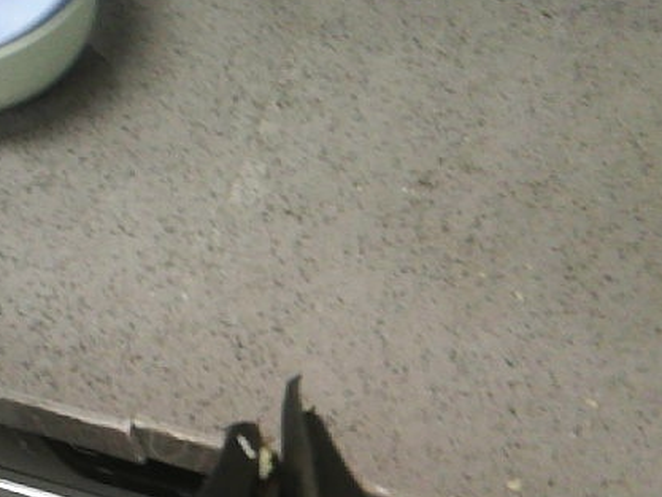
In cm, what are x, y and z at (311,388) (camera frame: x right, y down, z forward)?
(-0.7, 5.3, 29.2)

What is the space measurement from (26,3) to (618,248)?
1.002 ft

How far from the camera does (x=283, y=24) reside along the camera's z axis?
40.5cm

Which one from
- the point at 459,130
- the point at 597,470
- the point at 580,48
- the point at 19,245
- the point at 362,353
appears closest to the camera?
the point at 597,470

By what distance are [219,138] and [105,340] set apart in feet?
0.368

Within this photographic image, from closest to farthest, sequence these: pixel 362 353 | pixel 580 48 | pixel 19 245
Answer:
pixel 362 353 < pixel 19 245 < pixel 580 48

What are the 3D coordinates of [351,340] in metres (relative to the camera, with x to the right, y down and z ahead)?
(0.008, 0.036, 0.303)

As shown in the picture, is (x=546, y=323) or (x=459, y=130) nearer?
(x=546, y=323)

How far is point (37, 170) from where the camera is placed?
13.76 inches

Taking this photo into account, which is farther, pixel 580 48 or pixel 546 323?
pixel 580 48

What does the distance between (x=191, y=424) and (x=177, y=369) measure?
0.024m

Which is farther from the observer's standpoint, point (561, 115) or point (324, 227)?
point (561, 115)

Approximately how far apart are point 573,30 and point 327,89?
12.8cm

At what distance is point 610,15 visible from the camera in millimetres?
408

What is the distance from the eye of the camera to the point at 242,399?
0.948 feet

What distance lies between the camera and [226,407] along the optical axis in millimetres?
287

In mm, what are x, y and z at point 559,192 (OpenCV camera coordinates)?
(98, -24, 345)

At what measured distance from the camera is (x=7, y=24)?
0.384 meters

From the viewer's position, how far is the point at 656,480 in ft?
0.905

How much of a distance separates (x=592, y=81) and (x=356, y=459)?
219mm

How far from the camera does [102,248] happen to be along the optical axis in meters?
0.326

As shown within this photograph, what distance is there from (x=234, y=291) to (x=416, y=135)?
0.115 meters

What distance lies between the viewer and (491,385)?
0.294 metres
